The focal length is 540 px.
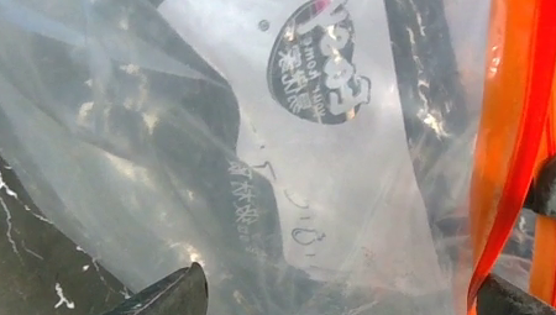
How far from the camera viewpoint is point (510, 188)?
0.356ft

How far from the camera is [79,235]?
0.300 meters

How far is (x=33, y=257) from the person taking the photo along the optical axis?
11.10 inches

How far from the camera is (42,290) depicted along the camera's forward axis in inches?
11.13

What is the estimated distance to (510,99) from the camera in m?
0.101

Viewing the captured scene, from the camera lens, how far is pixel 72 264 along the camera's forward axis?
296 millimetres

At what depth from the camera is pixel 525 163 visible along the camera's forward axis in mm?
105

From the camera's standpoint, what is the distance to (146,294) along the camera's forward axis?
12.0cm

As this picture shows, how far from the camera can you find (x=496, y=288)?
115mm
